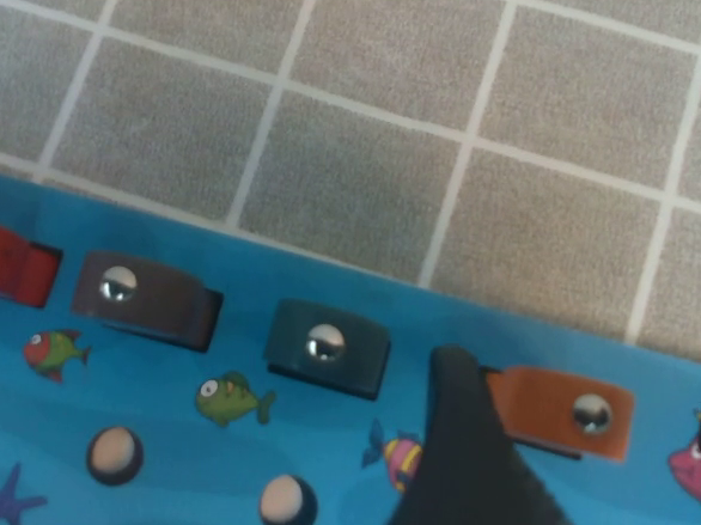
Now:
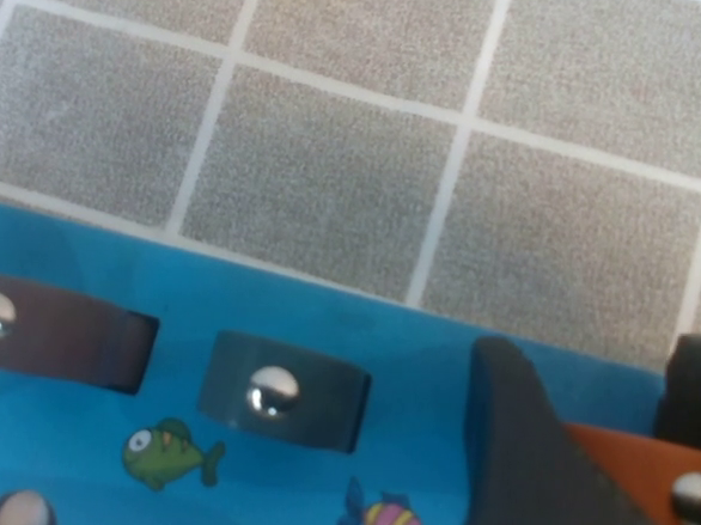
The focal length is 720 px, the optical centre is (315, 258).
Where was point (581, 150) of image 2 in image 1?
[561, 164]
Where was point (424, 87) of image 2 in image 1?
[435, 111]
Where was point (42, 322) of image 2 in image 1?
[154, 290]
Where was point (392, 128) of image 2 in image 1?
[409, 144]
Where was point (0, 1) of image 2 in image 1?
[90, 34]
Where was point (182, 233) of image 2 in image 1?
[239, 226]
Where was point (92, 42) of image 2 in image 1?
[166, 70]
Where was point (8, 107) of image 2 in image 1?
[99, 121]
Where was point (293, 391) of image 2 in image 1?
[340, 343]
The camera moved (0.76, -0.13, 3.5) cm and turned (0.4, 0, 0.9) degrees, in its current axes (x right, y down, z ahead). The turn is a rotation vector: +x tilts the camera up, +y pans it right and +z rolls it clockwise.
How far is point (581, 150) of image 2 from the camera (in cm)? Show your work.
Same point in image 1: (561, 164)
Lens distortion: small
Without the rotation = (561, 164) rotated by (-0.4, 0, -0.9) degrees = (559, 165)
Disparity in x = 559 - 581 = -22 px
Pixels from centre = 559 - 315 = 244 px
Depth = (focal length · move right - pixels from centre · move ahead) / disparity = (720 · 0.76 - 244 · 3.5) / (-22) = (547.2 - 854) / (-22) = -306.8 / (-22) = 13.9 cm
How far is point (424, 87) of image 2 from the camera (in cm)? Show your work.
Same point in image 1: (435, 111)
Lens distortion: small
Without the rotation = (435, 111) rotated by (-0.4, 0, -0.9) degrees = (433, 114)
Disparity in y = 114 - 87 = 27 px
Pixels from centre = 114 - 258 = -144 px
Depth = (focal length · move down - pixels from centre · move ahead) / disparity = (720 · (-0.13) - (-144) · 3.5) / 27 = (-93.6 - (-504)) / 27 = 410.4 / 27 = 15.2 cm
